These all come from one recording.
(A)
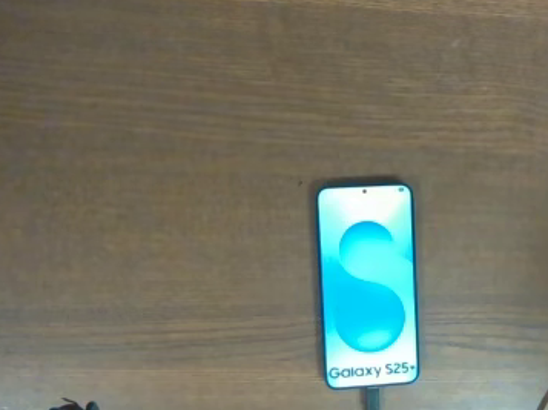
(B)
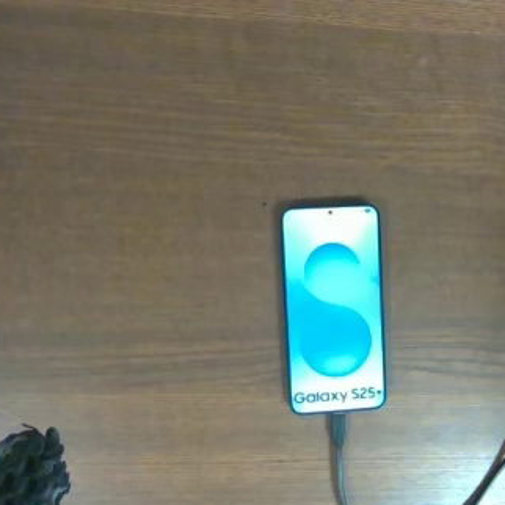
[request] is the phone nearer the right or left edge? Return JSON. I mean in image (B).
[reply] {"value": "right"}
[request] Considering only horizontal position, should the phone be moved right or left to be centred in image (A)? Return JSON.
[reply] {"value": "left"}
